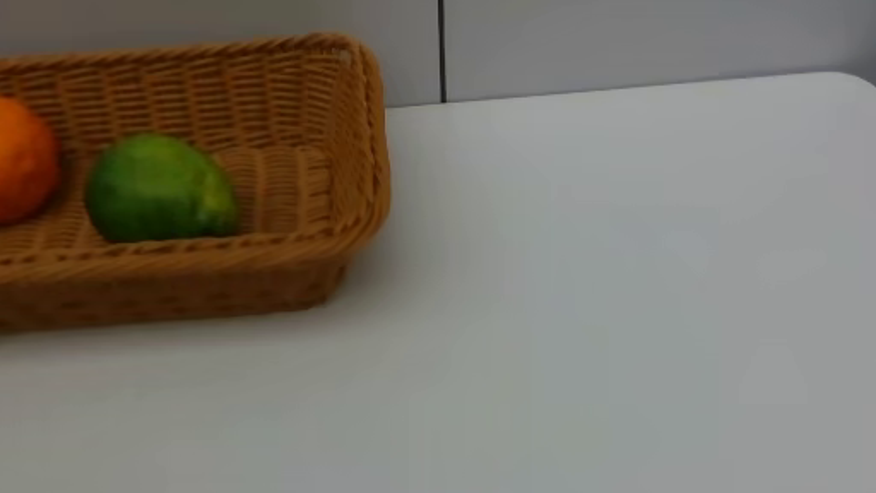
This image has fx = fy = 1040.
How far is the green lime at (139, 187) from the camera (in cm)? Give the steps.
True size ≈ 7.7 cm
Endpoints: (85, 192), (230, 181)
Size in the image = √((230 - 85)² + (192 - 181)²) = 145 px
Distance from the camera = focal length · true size / size in the image = 1040 · 7.7 / 145 = 55.2 cm
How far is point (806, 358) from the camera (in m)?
0.53
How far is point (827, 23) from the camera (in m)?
0.68
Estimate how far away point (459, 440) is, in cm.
49.9
